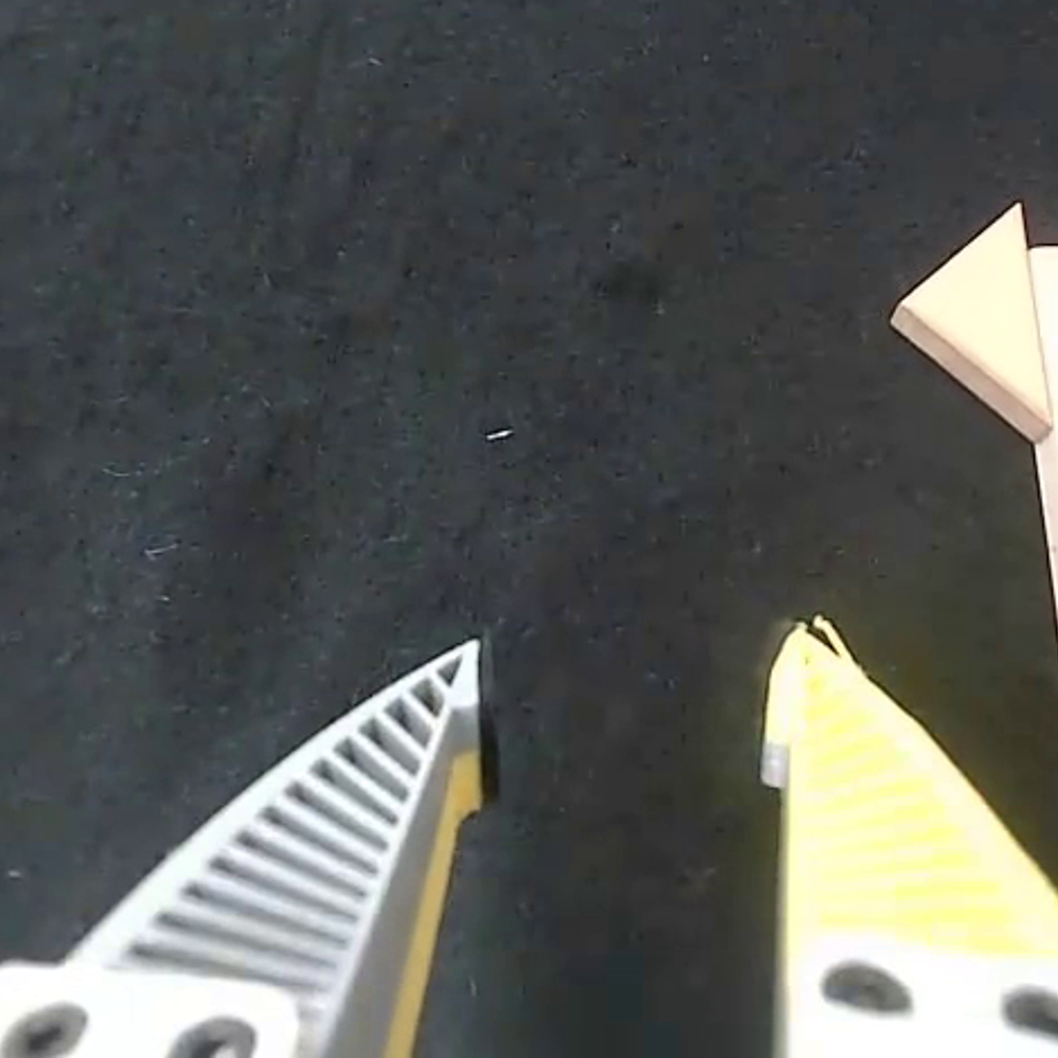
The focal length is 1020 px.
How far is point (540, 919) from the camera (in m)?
0.160
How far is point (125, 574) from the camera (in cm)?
18.0
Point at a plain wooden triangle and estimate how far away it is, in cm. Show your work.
Pixel: (984, 321)
Edges: (908, 339), (1037, 321)
Size in pixels = sqrt((1037 - 908)^2 + (339 - 321)^2) = 130 px
Real size: about 2.3 cm
Depth = focal length * real size / size in pixels = 1020 * 2.3 / 130 = 18.0 cm
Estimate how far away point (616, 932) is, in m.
0.159
